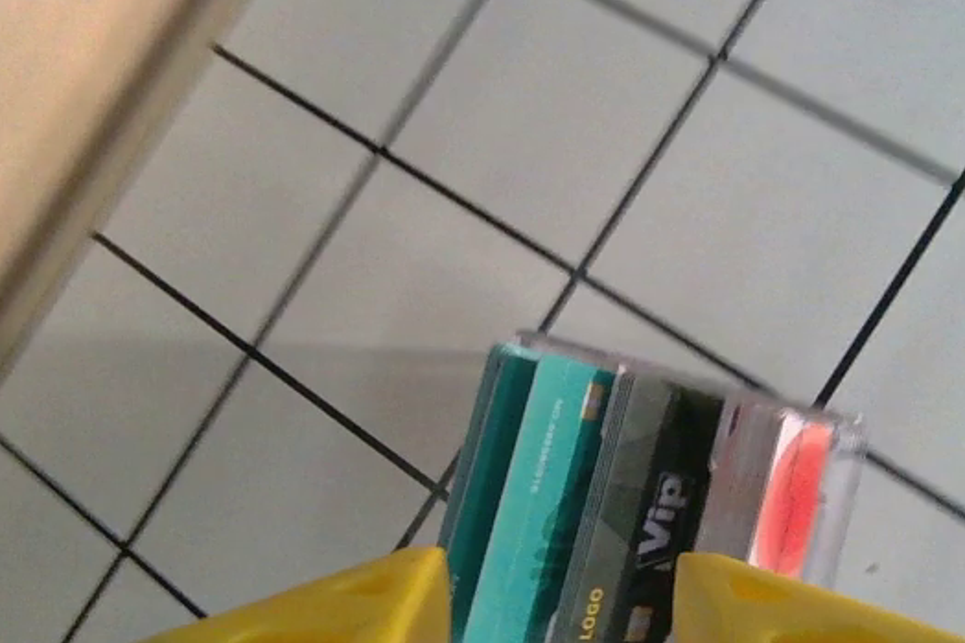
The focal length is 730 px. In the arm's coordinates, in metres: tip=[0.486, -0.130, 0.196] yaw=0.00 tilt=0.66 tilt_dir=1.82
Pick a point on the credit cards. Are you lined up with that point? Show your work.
Credit cards: pixel (571, 522)
Going straight down, the gripper lands at: (639, 512)
Offset right in the image ≈ -0.020 m
Offset up in the image ≈ -0.003 m
Image right, in the arm's axes = (cos(yaw), sin(yaw)) = (cos(0.00), sin(0.00)) = (1.000, 0.000)
Image up, in the arm's axes = (-sin(yaw), cos(yaw)) = (0.000, 1.000)
Move = offset right × image right + offset up × image up = -0.020 × (1.000, 0.000) + (-0.003) × (0.000, 1.000) = (-0.020, -0.003) m
Target = tip + move = (0.486, -0.130) + (-0.020, -0.003) = (0.466, -0.133) m
Distance to move = √((-0.020)² + (-0.003)²) = 0.02022 m
Lined up (within 0.02 m)? 0.02022 ≥ 0.02, so no
